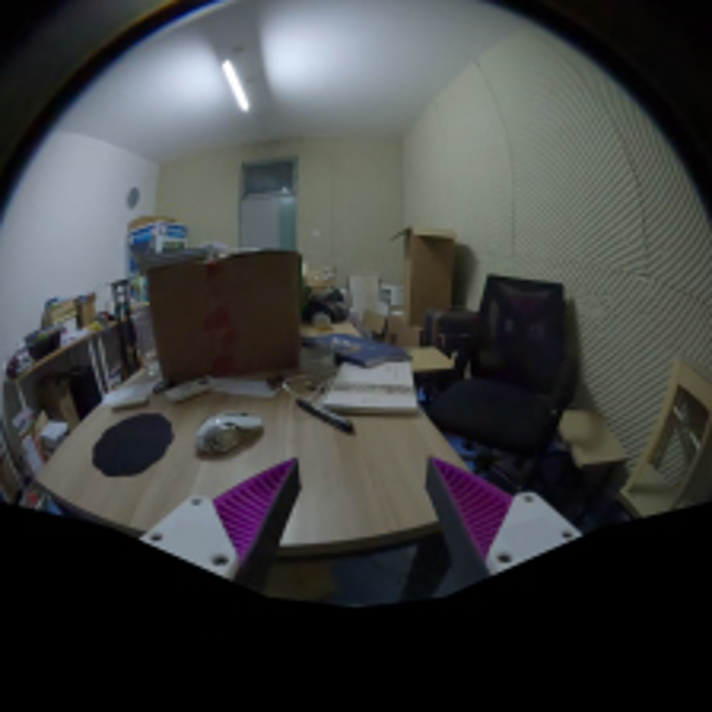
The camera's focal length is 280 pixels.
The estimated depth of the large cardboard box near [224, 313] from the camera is 64.4 centimetres.
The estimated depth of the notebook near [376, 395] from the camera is 54.0 centimetres.
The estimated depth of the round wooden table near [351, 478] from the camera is 34.2 centimetres.
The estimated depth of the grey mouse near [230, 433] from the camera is 39.8 centimetres.
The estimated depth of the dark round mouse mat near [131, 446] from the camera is 35.6 centimetres.
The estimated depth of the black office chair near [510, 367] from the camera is 122.1 centimetres.
